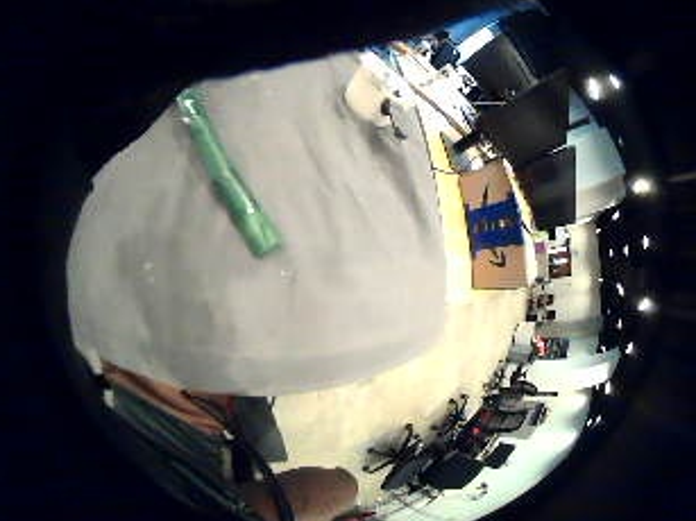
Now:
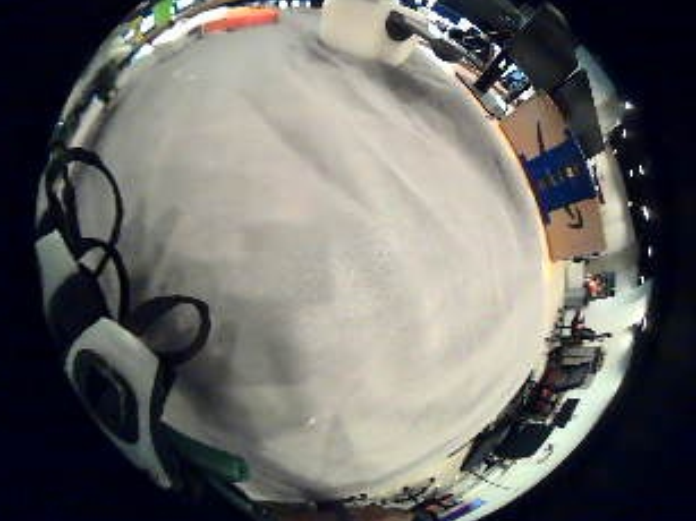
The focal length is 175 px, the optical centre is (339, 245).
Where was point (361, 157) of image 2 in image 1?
[337, 173]
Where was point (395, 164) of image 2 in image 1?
[351, 181]
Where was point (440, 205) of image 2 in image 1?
[367, 204]
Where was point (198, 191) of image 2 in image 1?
[268, 161]
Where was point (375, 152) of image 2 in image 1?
[344, 173]
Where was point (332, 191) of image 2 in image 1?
[321, 182]
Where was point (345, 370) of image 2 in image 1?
[305, 249]
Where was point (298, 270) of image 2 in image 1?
[300, 204]
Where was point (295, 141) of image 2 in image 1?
[313, 157]
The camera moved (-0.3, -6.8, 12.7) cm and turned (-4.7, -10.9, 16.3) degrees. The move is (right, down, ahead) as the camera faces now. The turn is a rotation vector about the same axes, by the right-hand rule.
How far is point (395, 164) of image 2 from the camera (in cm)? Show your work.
Same point in image 1: (351, 181)
Lens distortion: too large to triangulate
Depth by eye ≈ 10.4 cm
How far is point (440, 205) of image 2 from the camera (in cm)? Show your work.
Same point in image 1: (367, 204)
Lens distortion: too large to triangulate
Depth by eye ≈ 10.6 cm
